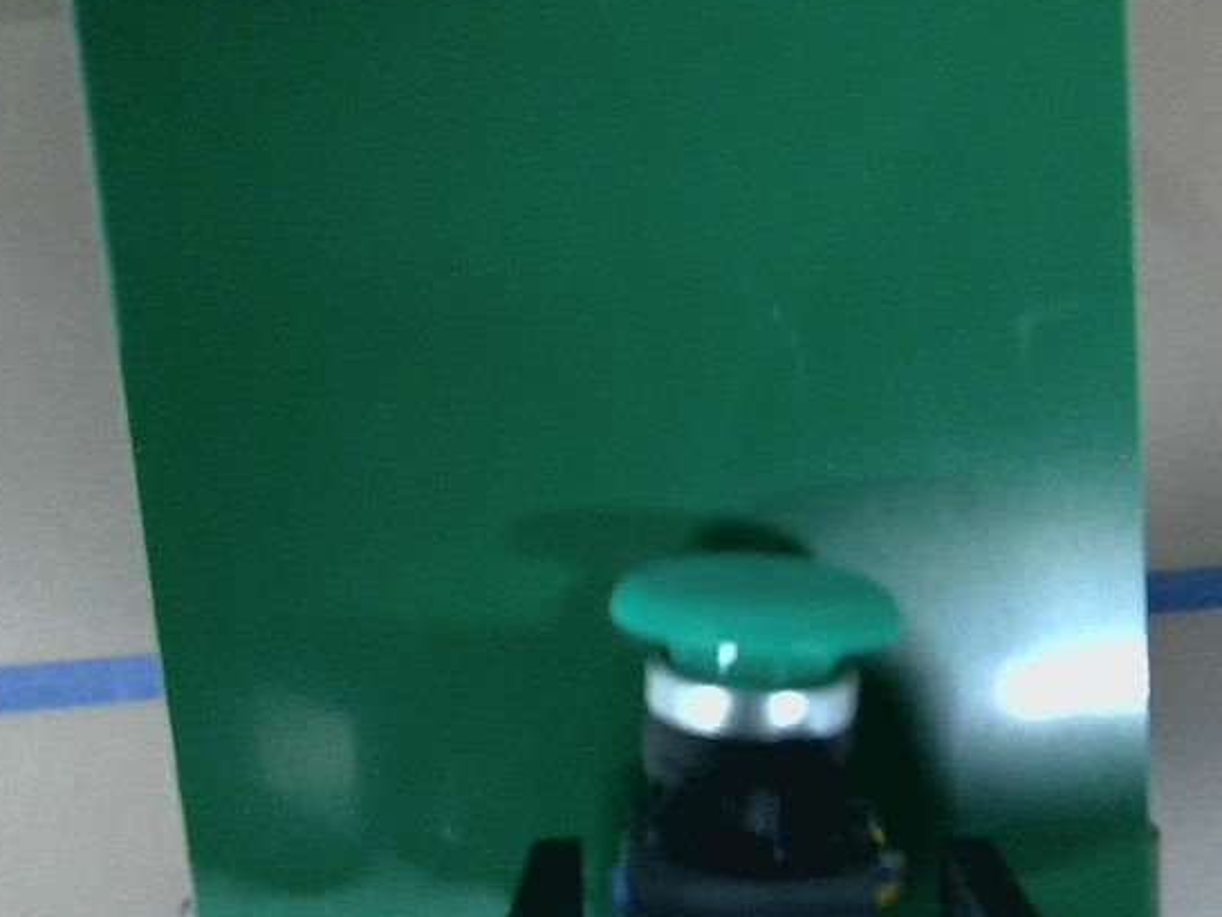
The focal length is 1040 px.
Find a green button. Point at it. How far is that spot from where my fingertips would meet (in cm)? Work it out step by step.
Where the fingertips would meet: pixel (769, 885), depth ≈ 16.0 cm
Green button: pixel (741, 619), depth ≈ 14.0 cm
Ahead = object depth - fingertip depth = 14.0 - 16.0 = -2.0 cm
Right of the fingertips ≈ -0.5 cm
Down from the fingertips ≈ -4.3 cm
Straight-line distance = √(ahead² + right² + down²) = √((-2.0)² + (-0.5)² + (-4.3)²) = 4.8 cm
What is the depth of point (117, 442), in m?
0.215
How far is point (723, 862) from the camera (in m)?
0.136
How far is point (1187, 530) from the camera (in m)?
0.240
